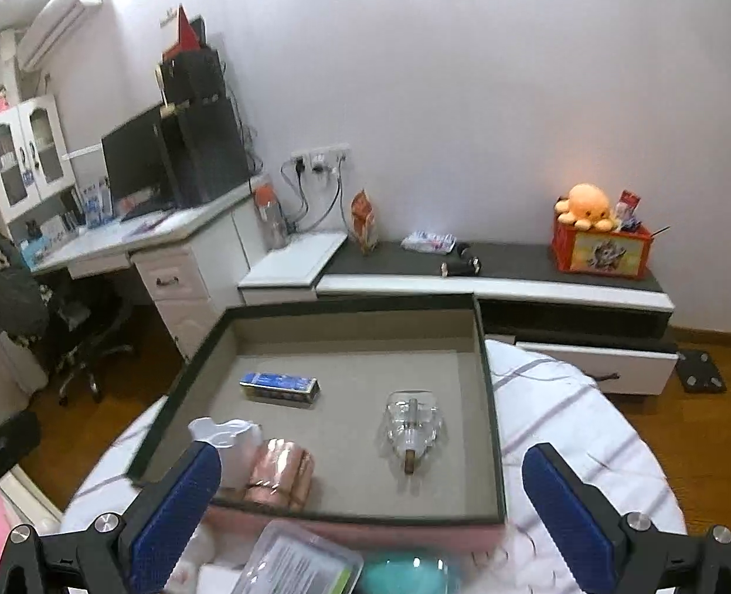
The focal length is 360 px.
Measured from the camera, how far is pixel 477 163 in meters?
1.18

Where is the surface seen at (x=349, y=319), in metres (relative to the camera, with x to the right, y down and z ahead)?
(-0.017, 0.025, 0.389)

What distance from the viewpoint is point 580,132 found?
992 mm

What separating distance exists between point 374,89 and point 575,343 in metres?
1.07

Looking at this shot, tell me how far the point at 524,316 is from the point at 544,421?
815mm

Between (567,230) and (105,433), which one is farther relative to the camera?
(105,433)

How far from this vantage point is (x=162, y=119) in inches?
39.18

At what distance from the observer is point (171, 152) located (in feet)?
3.48

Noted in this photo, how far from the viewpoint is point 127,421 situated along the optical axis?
1314mm

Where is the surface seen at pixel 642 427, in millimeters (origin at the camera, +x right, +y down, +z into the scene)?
(947, 407, 900)

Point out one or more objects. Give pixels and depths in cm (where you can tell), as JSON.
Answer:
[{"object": "white container", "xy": [227, 438], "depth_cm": 24.8}, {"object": "clear glass bottle", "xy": [414, 429]}, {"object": "shallow grey-lined tray", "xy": [486, 411], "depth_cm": 24.8}, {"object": "copper cup", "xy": [282, 473], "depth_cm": 22.7}, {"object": "blue box", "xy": [279, 388], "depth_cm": 33.3}, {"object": "low cabinet", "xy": [552, 288], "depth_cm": 98.4}]

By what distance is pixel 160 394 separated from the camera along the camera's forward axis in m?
1.44

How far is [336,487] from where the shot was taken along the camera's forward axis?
0.25m

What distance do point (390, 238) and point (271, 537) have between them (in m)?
1.32

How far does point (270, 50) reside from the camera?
43.67 inches

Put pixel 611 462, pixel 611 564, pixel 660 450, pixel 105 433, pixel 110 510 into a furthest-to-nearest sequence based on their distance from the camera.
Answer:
pixel 105 433, pixel 660 450, pixel 110 510, pixel 611 462, pixel 611 564

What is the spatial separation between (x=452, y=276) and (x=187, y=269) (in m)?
0.84

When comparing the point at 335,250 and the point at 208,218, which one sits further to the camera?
the point at 335,250
